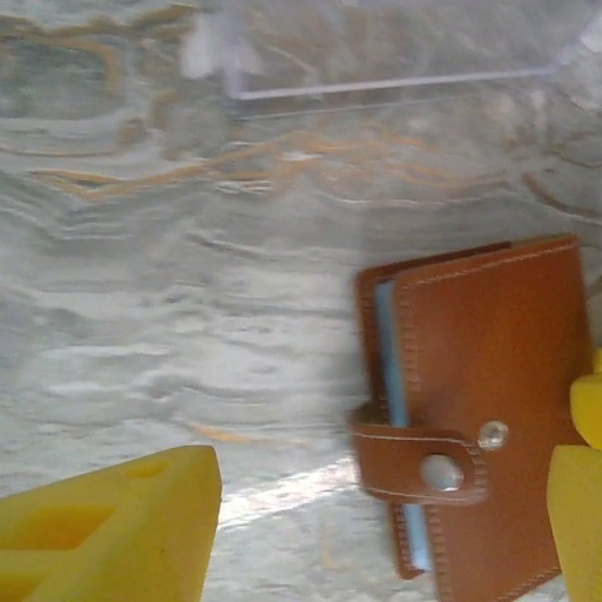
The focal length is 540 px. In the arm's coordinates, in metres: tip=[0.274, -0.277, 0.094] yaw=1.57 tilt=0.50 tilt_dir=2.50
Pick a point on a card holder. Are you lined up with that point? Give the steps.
Card holder: pixel (480, 396)
Going straight down, the gripper lands at: (305, 374)
Offset right in the image ≈ 0.045 m
Offset up in the image ≈ -0.004 m
Image right, in the arm's axes = (cos(yaw), sin(yaw)) = (cos(1.57), sin(1.57)) = (0.001, 1.000)
Image up, in the arm's axes = (-sin(yaw), cos(yaw)) = (-1.000, 0.001)
Move = offset right × image right + offset up × image up = 0.045 × (0.001, 1.000) + (-0.004) × (-1.000, 0.001) = (0.004, 0.045) m
Target = tip + move = (0.274, -0.277) + (0.004, 0.045) = (0.278, -0.232) m
Length of the move = √(0.004² + 0.045²) = 0.045 m
Lined up (within 0.02 m)? 0.045 ≥ 0.02, so no
